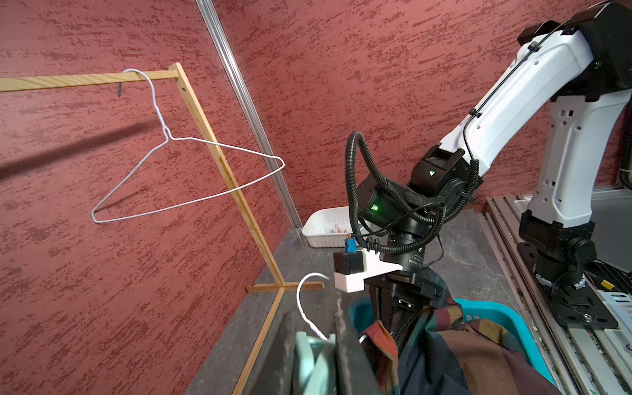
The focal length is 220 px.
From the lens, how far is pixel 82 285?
0.401 meters

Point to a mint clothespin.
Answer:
(313, 362)

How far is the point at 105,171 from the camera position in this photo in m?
0.451

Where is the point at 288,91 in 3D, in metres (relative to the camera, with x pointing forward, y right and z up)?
(0.786, -0.087, 0.347)

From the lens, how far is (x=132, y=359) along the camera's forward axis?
0.452m

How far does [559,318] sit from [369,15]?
2.473 feet

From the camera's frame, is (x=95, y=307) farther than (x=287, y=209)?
No

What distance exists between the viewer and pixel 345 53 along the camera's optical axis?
672mm

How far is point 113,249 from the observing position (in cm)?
44.6

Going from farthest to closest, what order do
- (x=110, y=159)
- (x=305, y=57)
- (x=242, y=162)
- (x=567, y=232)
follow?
(x=242, y=162), (x=305, y=57), (x=110, y=159), (x=567, y=232)

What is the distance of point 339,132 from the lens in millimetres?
790

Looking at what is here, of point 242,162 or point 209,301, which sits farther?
point 242,162

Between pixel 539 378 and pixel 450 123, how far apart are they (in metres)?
0.600

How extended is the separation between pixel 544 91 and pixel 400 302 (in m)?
0.314

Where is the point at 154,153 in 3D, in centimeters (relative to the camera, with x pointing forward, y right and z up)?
(53.9, -38.6, 9.7)

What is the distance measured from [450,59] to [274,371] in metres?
0.760

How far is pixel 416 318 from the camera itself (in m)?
0.294

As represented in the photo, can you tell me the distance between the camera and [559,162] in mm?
339
